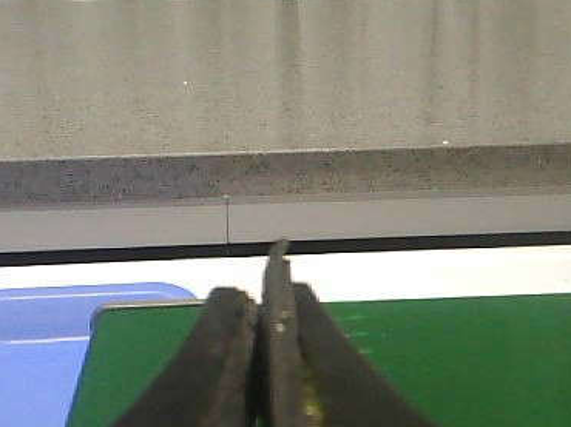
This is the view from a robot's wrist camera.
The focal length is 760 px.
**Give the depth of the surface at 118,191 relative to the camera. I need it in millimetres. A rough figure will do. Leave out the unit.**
588

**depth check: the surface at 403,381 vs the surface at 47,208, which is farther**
surface at 47,208

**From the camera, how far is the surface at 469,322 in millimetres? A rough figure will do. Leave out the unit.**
425

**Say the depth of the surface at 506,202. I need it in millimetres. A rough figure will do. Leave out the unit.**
619

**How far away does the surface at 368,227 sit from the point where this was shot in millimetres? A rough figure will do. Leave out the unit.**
623

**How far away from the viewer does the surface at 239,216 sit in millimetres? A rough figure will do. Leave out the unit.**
610

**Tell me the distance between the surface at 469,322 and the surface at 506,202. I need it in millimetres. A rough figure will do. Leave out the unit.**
219

